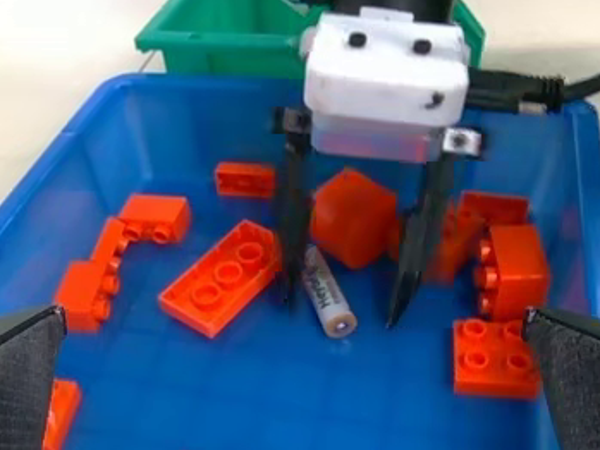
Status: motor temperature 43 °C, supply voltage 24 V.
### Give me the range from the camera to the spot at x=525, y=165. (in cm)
32.0 centimeters

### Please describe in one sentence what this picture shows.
A white and black robotic gripper reaches into a blue bin holding scattered orange-red toy bricks and a cylindrical battery, with a green container behind it.

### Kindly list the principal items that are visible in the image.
Toy bricks, battery, blue bin, green container, robotic grippers

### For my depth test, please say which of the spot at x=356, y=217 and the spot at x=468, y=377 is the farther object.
the spot at x=356, y=217

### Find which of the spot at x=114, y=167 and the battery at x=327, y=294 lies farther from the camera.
the spot at x=114, y=167

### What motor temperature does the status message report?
43 °C

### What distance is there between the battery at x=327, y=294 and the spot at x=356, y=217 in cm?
3.8 centimeters

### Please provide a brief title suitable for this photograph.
Robotic Gripper Above a Bin of Bricks

